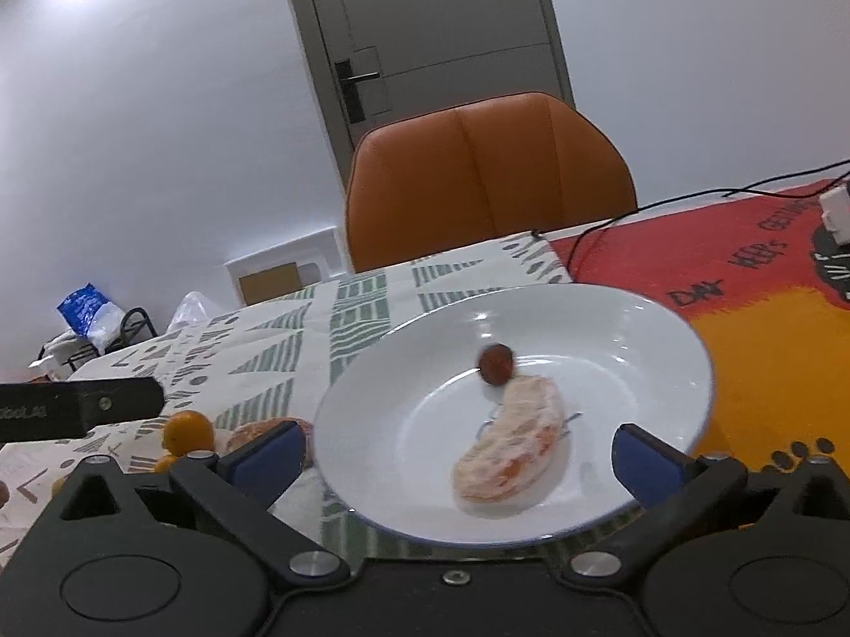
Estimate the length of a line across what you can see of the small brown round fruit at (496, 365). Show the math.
True size ~ 2.7 cm
Edges: (496, 343), (496, 388)
Size in pixels = 388 - 343 = 45 px
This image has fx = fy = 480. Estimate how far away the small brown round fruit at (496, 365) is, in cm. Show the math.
Distance from the camera = focal length * true size / size in pixels = 480 * 2.7 / 45 = 28.8 cm
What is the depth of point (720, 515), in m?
0.072
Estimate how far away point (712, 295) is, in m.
0.337
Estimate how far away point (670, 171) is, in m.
1.106
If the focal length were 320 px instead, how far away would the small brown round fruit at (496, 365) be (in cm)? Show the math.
Distance from the camera = focal length * true size / size in pixels = 320 * 2.7 / 45 = 19.2 cm
